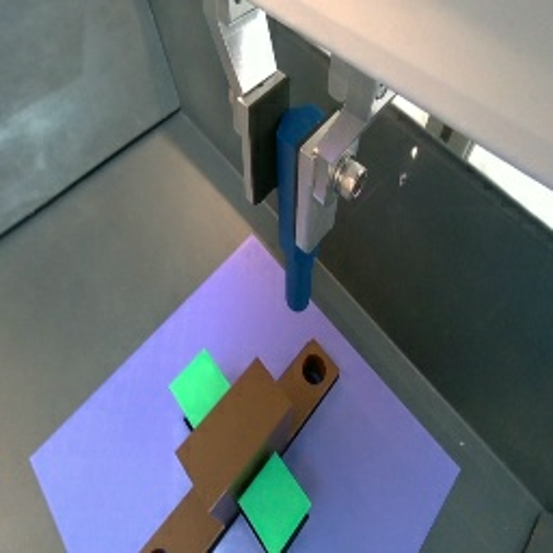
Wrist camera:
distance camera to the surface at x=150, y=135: 47 cm
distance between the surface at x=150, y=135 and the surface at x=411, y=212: 36 cm
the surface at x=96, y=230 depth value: 40 cm
